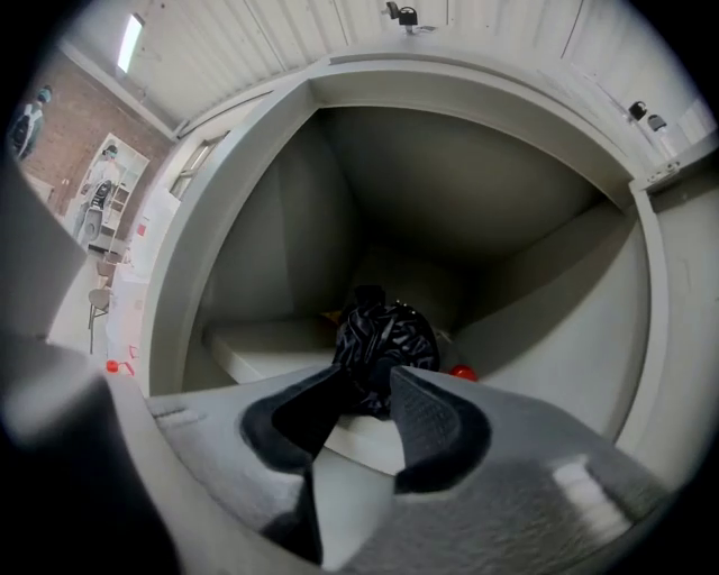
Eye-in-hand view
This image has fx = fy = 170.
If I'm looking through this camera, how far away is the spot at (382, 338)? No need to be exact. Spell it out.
Twelve centimetres
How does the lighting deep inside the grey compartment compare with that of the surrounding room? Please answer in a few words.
Darker than the room
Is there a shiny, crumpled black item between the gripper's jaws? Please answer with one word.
Yes
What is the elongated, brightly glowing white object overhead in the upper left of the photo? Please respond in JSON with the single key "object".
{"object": "ceiling light"}
